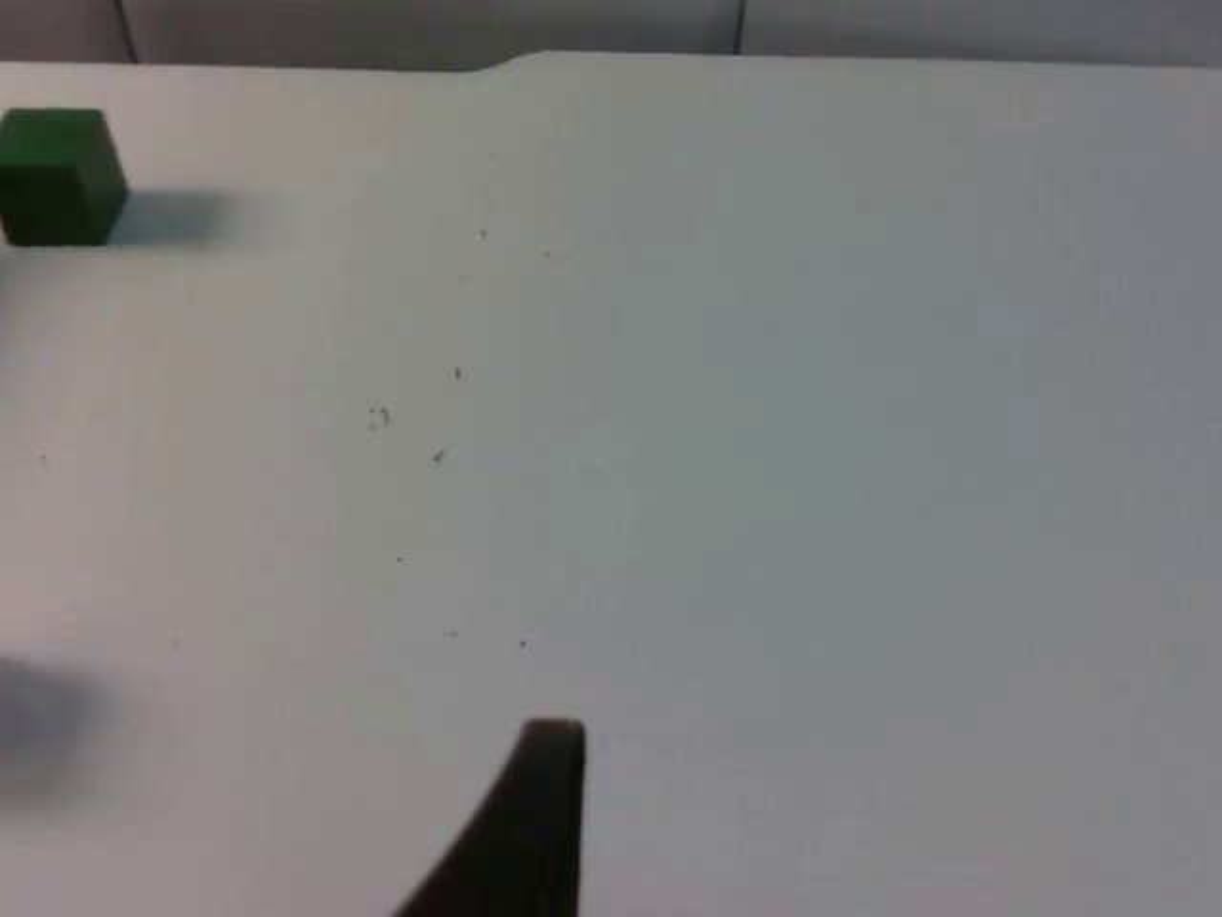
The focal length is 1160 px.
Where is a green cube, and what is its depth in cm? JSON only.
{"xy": [58, 176], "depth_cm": 57.9}
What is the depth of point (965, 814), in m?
0.410
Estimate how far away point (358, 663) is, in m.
0.445
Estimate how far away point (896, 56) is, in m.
0.802
